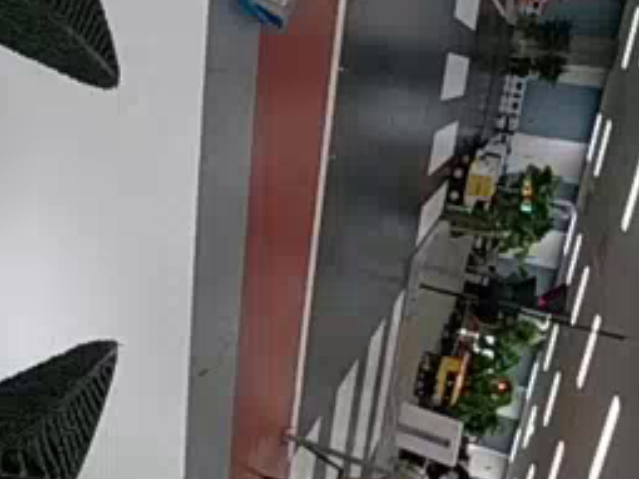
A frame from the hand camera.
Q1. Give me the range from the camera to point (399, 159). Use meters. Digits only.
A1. 5.070

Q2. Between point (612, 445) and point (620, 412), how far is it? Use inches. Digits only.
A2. 14.7

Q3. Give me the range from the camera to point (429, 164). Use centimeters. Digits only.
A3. 665.2

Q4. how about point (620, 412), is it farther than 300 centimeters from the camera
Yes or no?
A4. yes

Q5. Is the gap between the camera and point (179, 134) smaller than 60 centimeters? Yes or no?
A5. yes

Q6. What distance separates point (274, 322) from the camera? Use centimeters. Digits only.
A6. 296.9

